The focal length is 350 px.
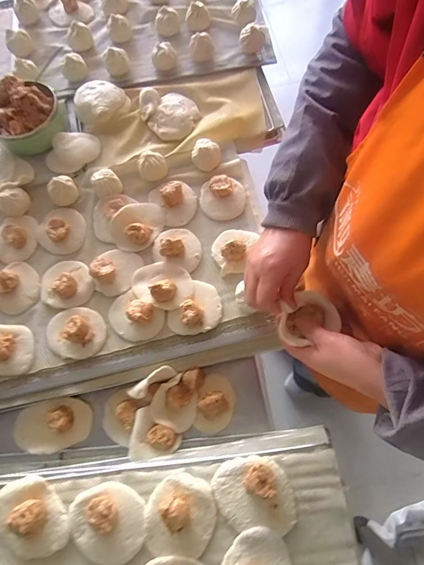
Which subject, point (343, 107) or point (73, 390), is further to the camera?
point (73, 390)

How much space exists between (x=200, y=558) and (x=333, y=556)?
6.63 inches

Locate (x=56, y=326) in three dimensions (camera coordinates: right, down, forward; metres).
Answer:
(-0.272, 0.076, 0.615)

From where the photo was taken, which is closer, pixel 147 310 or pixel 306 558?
pixel 306 558

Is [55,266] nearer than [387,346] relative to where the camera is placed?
No

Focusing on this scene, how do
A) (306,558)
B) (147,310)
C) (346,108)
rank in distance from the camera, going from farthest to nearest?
1. (147,310)
2. (306,558)
3. (346,108)

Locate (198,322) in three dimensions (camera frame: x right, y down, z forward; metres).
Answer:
(-0.022, 0.065, 0.574)

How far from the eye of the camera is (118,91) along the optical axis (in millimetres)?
727

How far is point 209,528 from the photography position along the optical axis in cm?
45.3

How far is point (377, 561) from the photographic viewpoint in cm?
102.8

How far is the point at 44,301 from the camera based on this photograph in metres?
0.62

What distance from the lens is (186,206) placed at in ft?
2.17

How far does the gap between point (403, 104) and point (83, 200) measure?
593 mm

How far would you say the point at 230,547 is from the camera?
44.8 cm

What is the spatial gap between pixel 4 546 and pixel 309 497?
40.8 centimetres

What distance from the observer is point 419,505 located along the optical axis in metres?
1.15

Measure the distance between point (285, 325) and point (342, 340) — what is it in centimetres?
7.2

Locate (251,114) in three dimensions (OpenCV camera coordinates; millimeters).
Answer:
(81, -343, 701)

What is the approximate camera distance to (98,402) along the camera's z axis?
604mm

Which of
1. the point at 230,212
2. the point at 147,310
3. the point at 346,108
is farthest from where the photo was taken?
the point at 230,212

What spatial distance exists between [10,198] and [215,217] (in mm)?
389

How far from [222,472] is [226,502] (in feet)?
0.11

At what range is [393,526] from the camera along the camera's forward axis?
3.636 feet
